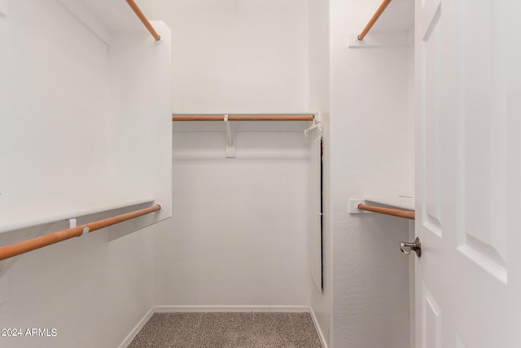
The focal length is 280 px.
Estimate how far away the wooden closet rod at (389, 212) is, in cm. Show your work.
Edges: (357, 206), (414, 215)
Real size ~ 27.1 cm
Apparent size = sqrt((414 - 357)**2 + (215 - 206)**2) = 58 px
Depth = focal length * real size / apparent size = 280 * 27.1 / 58 = 130.8 cm
